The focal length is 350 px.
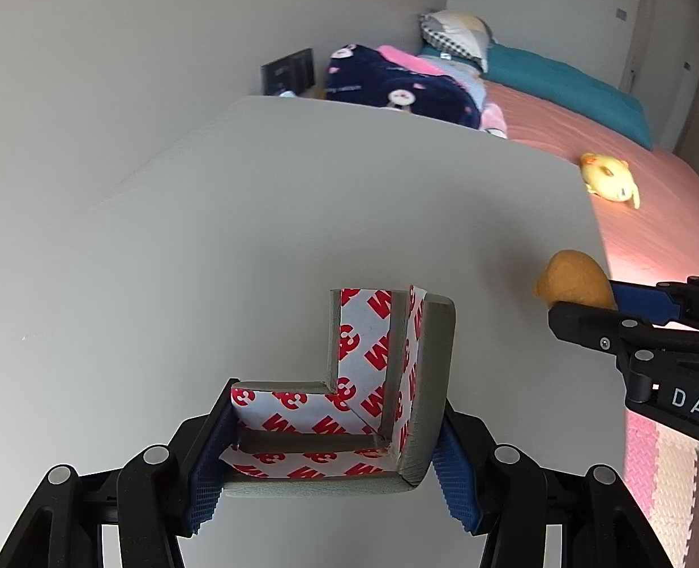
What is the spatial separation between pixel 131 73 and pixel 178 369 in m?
0.326

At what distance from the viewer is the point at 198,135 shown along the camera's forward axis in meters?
0.379

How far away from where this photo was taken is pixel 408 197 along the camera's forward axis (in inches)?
11.41

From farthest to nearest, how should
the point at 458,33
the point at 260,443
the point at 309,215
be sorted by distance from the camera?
1. the point at 458,33
2. the point at 309,215
3. the point at 260,443

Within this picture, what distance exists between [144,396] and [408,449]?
0.517 ft

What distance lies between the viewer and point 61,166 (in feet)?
0.776

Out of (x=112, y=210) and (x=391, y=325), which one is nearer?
(x=391, y=325)

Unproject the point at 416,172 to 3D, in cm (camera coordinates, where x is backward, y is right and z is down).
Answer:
(-31.9, 6.4, -10.7)

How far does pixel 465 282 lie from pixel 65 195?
0.367 meters

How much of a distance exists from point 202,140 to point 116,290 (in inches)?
9.15

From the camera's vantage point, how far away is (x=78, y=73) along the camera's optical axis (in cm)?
21.1

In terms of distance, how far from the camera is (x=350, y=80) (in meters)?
0.583

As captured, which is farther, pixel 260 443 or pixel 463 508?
pixel 260 443

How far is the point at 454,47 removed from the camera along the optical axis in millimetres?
1429

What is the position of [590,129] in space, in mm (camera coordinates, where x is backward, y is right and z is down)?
(-1283, 1172, -770)

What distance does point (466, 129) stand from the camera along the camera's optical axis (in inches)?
15.74

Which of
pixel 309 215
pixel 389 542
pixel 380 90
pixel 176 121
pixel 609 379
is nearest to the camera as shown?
pixel 389 542

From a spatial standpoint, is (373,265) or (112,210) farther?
(112,210)

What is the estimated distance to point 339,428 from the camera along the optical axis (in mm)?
97

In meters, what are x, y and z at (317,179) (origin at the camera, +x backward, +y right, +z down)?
(-0.305, -0.028, -0.095)

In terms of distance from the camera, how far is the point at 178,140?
0.374m

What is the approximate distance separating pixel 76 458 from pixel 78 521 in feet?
0.467
